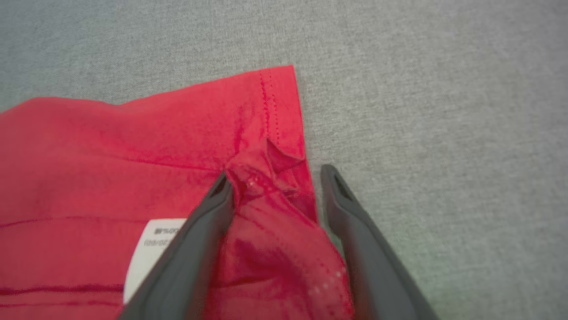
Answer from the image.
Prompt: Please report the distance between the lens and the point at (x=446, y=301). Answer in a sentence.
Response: Relative to the camera, the point at (x=446, y=301) sits at a depth of 8.4 centimeters.

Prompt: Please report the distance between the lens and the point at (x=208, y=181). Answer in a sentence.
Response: Relative to the camera, the point at (x=208, y=181) sits at a depth of 9.9 centimeters.

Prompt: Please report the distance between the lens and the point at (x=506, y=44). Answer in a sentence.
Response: Relative to the camera, the point at (x=506, y=44) sits at a depth of 11.2 centimeters.

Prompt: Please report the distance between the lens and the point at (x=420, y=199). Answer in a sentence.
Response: Relative to the camera, the point at (x=420, y=199) sits at a depth of 9.4 centimeters.

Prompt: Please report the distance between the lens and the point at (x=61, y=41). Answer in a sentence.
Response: Relative to the camera, the point at (x=61, y=41) sits at a depth of 14.4 centimeters.

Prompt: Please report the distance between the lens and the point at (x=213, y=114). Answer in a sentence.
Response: Relative to the camera, the point at (x=213, y=114) sits at a depth of 10.4 centimeters.

